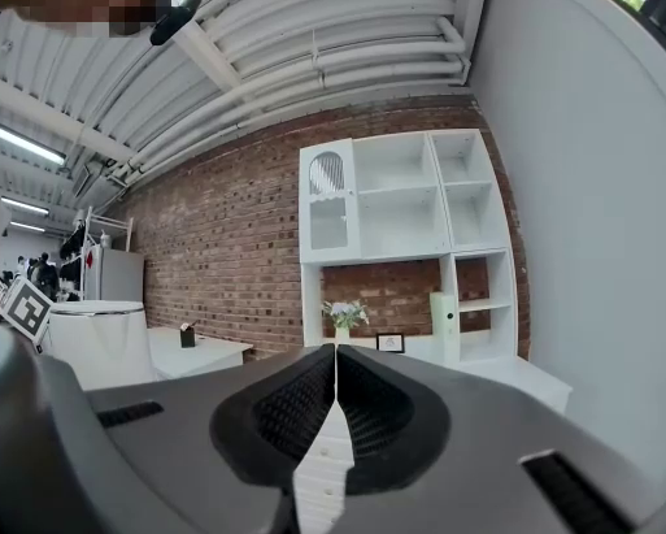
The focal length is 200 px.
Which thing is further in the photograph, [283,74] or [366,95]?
[366,95]

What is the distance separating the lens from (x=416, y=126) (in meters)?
1.18

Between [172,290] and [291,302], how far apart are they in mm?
1385

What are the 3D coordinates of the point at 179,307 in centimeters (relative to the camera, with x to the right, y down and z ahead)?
(-147.7, 41.5, 162.3)

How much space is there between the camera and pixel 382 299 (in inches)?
46.18

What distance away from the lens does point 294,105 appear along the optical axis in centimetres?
128.2

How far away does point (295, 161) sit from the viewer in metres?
1.41

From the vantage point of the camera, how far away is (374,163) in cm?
113.4

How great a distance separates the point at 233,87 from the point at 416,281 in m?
2.14

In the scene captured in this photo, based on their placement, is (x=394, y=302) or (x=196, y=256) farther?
(x=196, y=256)

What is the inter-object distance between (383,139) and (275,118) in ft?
3.87

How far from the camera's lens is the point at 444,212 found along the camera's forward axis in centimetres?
81.3

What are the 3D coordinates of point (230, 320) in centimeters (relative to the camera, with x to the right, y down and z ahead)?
(-81.1, 43.2, 144.9)

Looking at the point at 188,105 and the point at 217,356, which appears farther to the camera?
the point at 188,105

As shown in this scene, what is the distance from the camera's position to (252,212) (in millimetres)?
1468

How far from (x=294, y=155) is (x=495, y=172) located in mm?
1518

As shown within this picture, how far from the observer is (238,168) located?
5.124 ft
